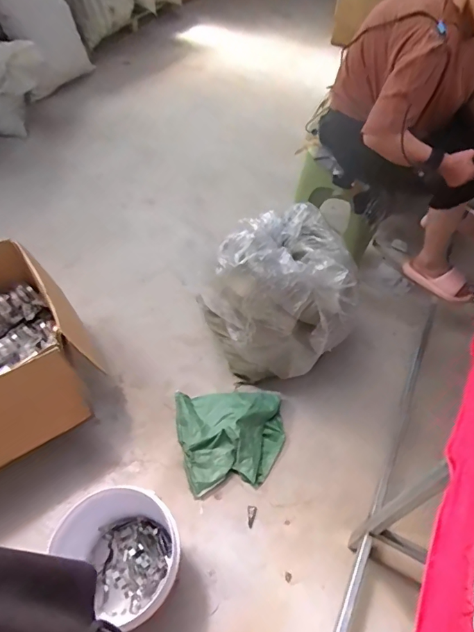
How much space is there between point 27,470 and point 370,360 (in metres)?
1.22

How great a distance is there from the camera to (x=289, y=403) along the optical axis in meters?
1.42

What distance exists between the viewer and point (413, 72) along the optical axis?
1062 millimetres

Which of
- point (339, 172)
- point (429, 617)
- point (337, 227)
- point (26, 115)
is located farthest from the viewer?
point (26, 115)

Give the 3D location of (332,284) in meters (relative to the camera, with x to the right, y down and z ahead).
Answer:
(0.265, -0.088, 1.168)

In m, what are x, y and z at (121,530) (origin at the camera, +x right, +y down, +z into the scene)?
(-0.297, 0.552, 1.079)

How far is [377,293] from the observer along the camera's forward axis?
1.72m

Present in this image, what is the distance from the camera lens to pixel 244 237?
1.23m

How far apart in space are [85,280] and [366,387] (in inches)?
46.74

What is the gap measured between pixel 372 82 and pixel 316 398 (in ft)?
3.30

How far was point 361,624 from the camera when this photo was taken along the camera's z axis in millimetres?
1033

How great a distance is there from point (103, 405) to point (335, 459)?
0.77 metres

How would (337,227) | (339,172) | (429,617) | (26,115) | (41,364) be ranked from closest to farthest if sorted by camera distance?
(429,617) < (41,364) < (339,172) < (337,227) < (26,115)

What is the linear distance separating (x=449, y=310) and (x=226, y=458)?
867 mm

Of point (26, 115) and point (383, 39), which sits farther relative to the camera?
point (26, 115)

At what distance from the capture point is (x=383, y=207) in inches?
57.69

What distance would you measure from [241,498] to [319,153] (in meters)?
1.16

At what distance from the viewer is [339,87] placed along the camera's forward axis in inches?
51.65

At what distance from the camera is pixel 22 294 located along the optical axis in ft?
4.42

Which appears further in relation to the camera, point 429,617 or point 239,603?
point 239,603

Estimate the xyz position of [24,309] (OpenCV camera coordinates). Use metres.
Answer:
(-0.685, -0.021, 1.353)

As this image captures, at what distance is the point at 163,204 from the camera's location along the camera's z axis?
5.966 ft
